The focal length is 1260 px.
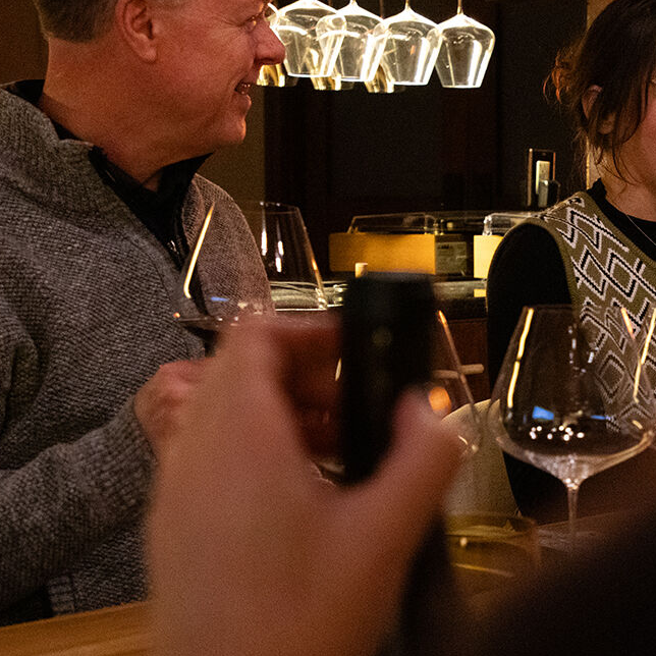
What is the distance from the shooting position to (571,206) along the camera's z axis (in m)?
2.12

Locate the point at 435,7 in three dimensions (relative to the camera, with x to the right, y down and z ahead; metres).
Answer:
(0.34, -1.01, 3.97)

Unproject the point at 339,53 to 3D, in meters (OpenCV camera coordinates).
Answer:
(0.03, -0.66, 3.05)

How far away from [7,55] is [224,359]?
10.1ft

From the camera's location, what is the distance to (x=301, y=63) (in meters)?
2.97

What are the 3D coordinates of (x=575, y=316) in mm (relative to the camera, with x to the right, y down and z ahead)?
(178, -8, 903)

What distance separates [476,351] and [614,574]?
2.89 m

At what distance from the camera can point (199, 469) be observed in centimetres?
27

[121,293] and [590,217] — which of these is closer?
[121,293]

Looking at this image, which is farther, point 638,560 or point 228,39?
point 228,39

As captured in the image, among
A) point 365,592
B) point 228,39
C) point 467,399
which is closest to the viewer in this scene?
point 365,592

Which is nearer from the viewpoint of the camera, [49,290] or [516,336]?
[516,336]

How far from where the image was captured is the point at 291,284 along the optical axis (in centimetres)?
115

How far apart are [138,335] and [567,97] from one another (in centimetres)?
124

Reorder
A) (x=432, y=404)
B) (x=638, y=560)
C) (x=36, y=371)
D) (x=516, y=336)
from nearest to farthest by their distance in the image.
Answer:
1. (x=638, y=560)
2. (x=432, y=404)
3. (x=516, y=336)
4. (x=36, y=371)

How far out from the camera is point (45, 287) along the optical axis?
1331 mm

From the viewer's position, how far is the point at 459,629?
280mm

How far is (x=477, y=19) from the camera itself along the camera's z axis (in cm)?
417

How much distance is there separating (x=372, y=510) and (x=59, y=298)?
1123 millimetres

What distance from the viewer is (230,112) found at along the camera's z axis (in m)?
1.66

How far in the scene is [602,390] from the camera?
896 mm

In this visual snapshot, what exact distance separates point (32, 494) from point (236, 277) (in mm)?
273

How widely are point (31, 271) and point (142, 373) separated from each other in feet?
0.53
